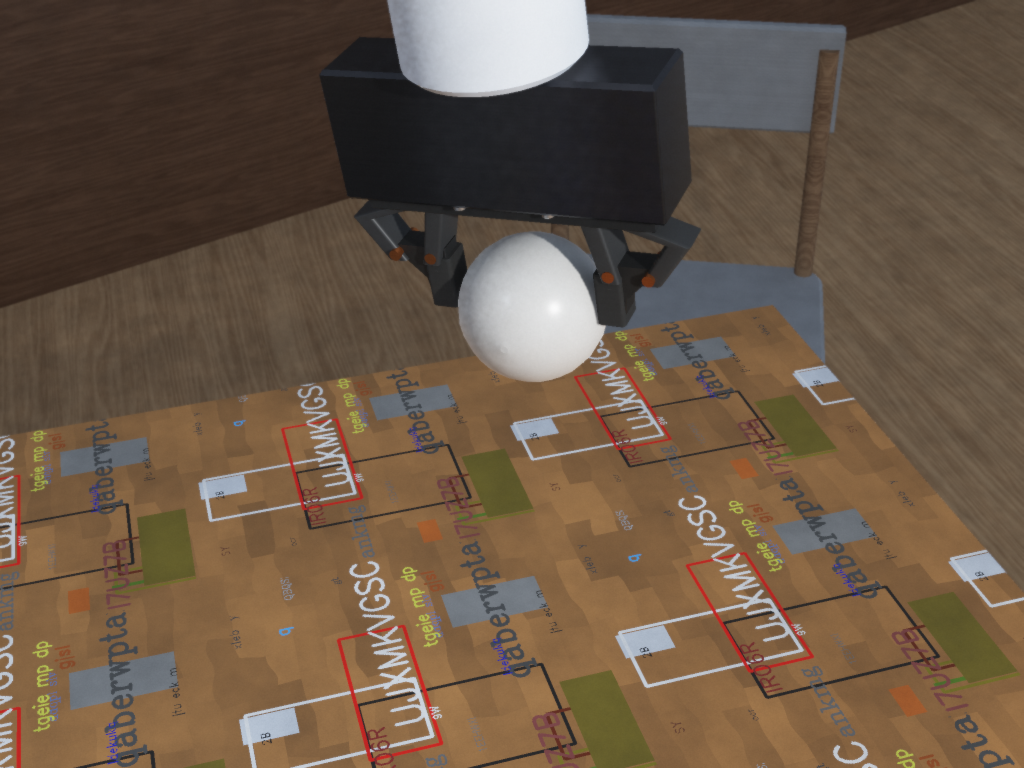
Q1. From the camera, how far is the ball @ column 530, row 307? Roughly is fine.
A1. Close to 20 in.

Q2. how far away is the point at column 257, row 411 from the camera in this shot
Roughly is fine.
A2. The point at column 257, row 411 sits about 41 in away.

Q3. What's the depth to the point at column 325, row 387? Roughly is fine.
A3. I'd estimate 42 in.

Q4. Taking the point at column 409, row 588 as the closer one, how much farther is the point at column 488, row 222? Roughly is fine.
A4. by 95 in

